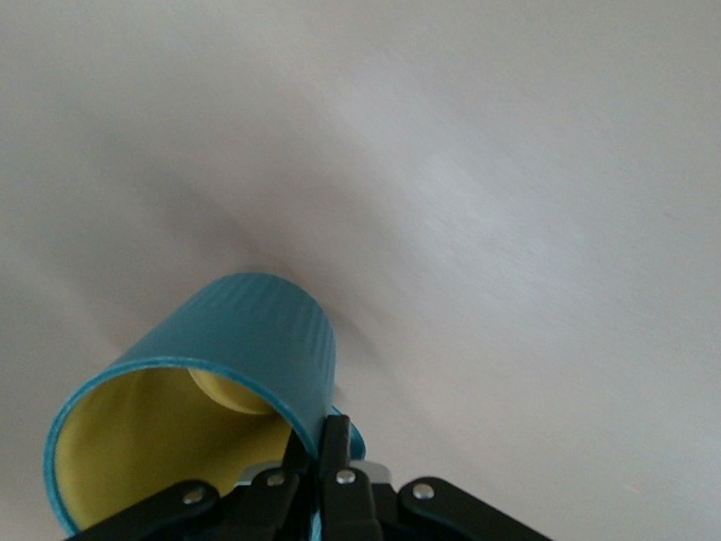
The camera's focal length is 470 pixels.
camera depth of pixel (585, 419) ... 255 mm
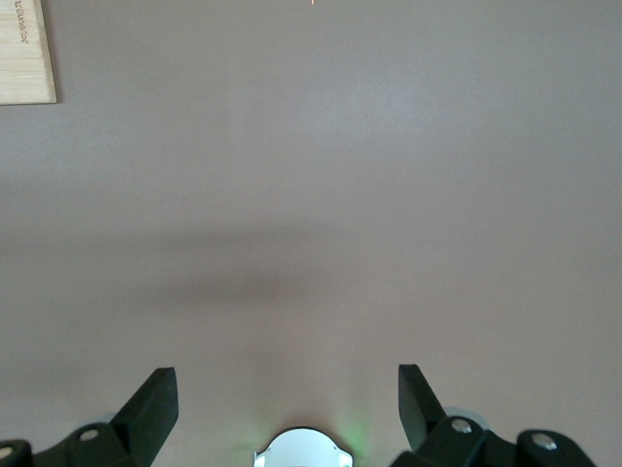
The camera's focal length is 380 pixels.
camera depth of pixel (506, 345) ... 673 mm
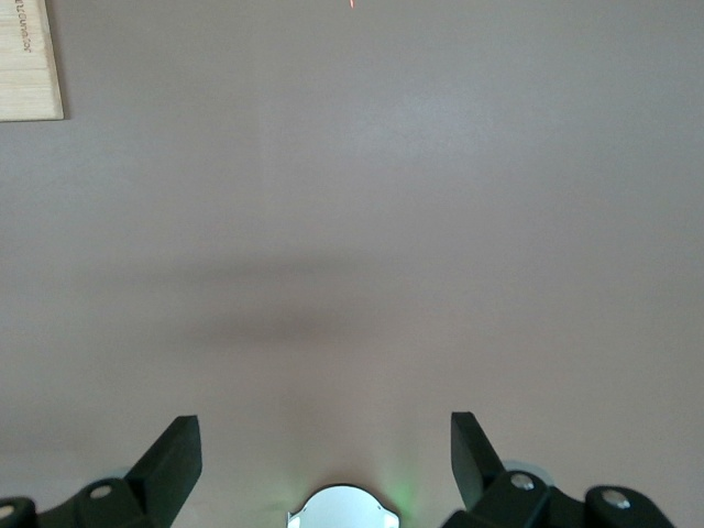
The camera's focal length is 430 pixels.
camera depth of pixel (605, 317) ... 647 mm
